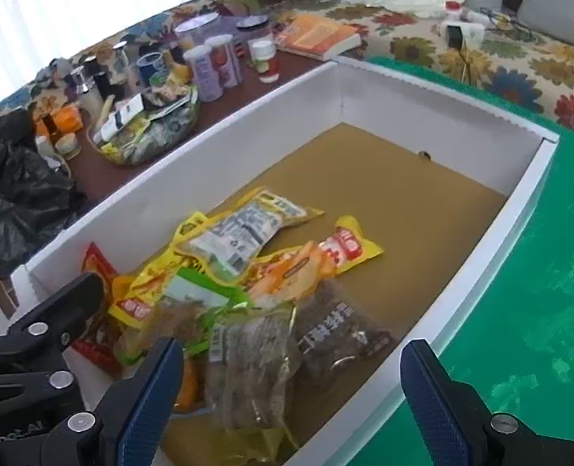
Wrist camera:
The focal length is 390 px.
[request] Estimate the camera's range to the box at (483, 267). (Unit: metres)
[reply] Approximately 0.245 metres.
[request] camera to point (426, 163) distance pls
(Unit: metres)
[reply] Approximately 0.468 metres.
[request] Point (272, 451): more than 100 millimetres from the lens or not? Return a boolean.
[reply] True
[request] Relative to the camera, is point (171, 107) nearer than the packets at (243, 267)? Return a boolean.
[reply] False
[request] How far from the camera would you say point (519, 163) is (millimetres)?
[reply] 372 millimetres, roughly.
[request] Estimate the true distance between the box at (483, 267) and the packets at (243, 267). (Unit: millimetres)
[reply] Roughly 218 millimetres in a straight line.
